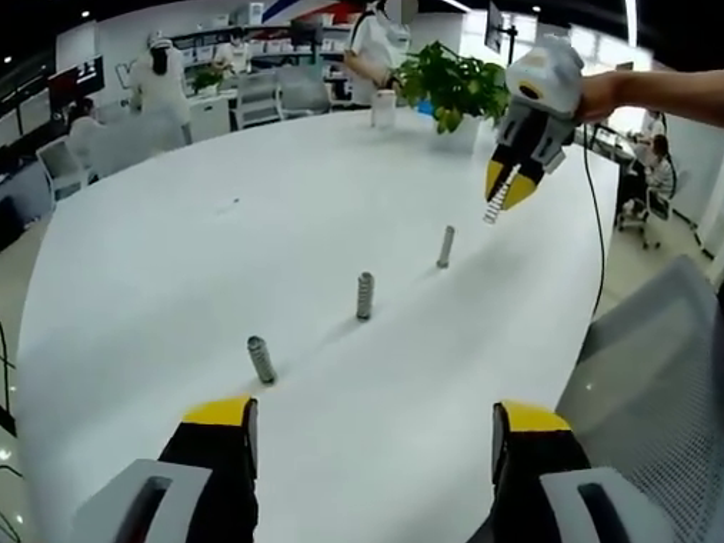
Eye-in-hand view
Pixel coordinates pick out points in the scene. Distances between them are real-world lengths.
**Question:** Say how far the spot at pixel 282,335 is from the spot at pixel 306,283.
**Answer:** around 82mm

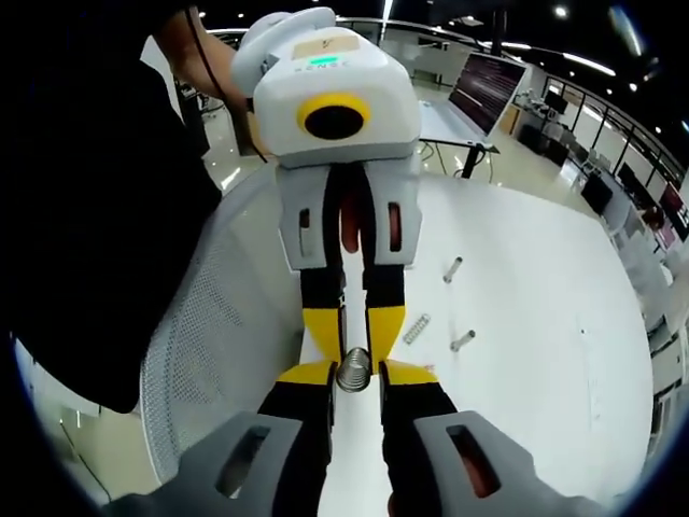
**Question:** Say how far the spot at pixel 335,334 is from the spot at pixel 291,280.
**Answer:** around 258mm

